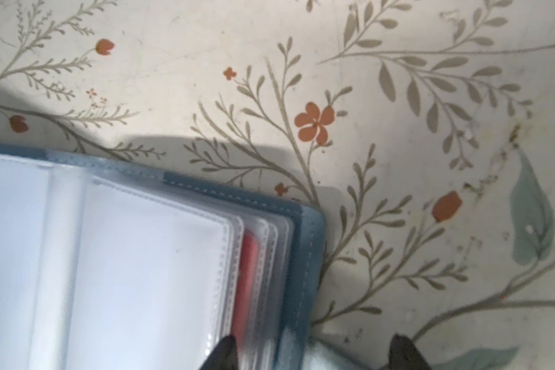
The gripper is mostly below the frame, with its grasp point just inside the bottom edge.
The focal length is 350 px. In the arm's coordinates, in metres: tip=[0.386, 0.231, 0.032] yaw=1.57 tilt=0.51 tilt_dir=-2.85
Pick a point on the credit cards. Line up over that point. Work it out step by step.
Credit cards: pixel (248, 278)
Going straight down, the gripper lands at: (322, 322)
Gap right in the image ~ -0.019 m
Gap up in the image ~ 0.018 m
Image right, in the arm's axes = (cos(yaw), sin(yaw)) = (cos(1.57), sin(1.57)) = (0.001, 1.000)
Image up, in the arm's axes = (-sin(yaw), cos(yaw)) = (-1.000, 0.001)
Move = gap right * image right + gap up * image up = -0.019 * (0.001, 1.000) + 0.018 * (-1.000, 0.001) = (-0.018, -0.019) m
New position = tip + move = (0.386, 0.231) + (-0.018, -0.019) = (0.368, 0.212) m
Distance to move = sqrt((-0.018)**2 + (-0.019)**2) = 0.026 m
Lined up before the move (within 0.02 m)? 0.026 >= 0.02, so no
